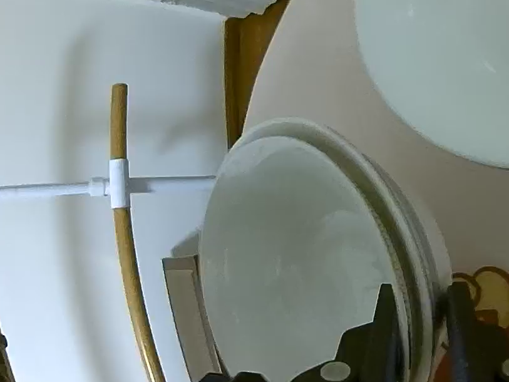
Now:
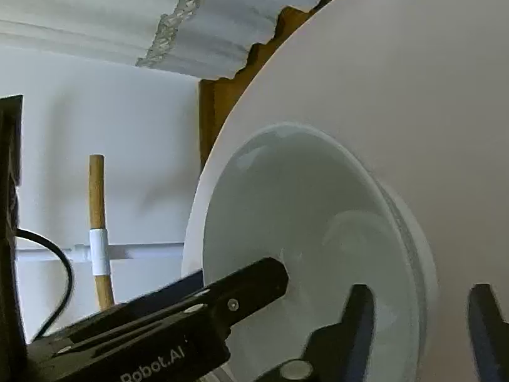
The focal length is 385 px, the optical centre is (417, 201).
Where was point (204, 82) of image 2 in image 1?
[231, 21]
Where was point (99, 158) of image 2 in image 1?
[122, 86]
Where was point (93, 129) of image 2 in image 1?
[114, 67]
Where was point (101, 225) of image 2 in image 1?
[121, 154]
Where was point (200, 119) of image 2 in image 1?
[225, 58]
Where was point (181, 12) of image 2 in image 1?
out of view
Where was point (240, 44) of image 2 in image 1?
out of view
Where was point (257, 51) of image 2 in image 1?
out of view
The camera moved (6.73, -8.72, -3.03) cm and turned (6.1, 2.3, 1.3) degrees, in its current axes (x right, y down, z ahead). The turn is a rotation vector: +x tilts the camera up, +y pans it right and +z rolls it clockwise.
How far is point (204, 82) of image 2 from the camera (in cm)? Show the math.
Match in image 1: (231, 21)
Lens distortion: too large to triangulate
Estimated depth ≈ 151.1 cm
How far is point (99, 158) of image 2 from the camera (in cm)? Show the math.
Match in image 1: (122, 86)
Lens distortion: too large to triangulate
Estimated depth ≈ 84.8 cm
